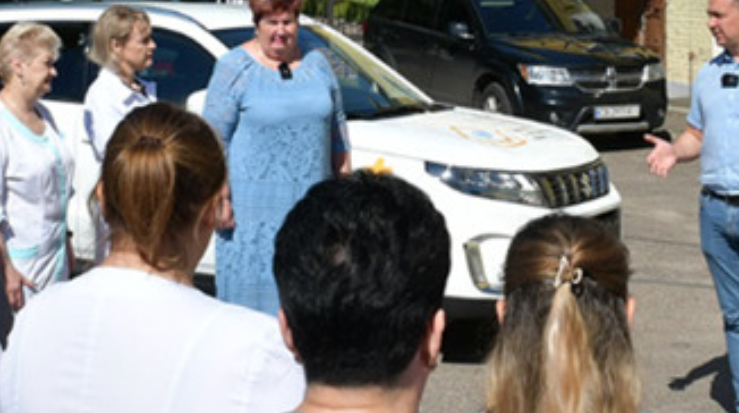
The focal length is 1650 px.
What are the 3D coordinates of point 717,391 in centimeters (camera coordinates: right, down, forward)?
(173, 92, 816)

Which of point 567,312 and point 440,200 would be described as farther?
point 440,200

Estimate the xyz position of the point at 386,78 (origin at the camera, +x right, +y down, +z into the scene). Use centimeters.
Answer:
(10, -78, 1001)

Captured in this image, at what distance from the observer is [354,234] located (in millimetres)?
2578

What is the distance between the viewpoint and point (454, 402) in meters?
7.93

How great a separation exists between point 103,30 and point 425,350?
505 cm

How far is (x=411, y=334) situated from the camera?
255 centimetres

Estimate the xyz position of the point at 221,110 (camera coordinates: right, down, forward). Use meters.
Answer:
(-0.60, -0.39, 6.66)

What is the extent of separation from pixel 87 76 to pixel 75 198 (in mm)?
2229

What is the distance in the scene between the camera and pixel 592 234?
128 inches

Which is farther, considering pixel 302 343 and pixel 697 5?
pixel 697 5

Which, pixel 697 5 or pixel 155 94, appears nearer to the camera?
pixel 155 94

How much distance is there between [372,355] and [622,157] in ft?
49.2

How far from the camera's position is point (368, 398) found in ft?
8.19

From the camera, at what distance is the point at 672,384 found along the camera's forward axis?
27.2ft

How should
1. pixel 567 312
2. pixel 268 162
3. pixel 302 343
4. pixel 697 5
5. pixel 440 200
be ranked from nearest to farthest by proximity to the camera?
1. pixel 302 343
2. pixel 567 312
3. pixel 268 162
4. pixel 440 200
5. pixel 697 5

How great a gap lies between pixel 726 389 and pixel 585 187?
1.49m

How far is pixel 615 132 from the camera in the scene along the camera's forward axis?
59.8 ft

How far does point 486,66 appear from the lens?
59.6 ft

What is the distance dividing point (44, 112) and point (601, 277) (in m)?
4.17

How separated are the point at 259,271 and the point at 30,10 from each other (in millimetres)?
4270

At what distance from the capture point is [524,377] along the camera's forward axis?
3111 millimetres

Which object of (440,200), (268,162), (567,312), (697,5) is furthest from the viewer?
(697,5)
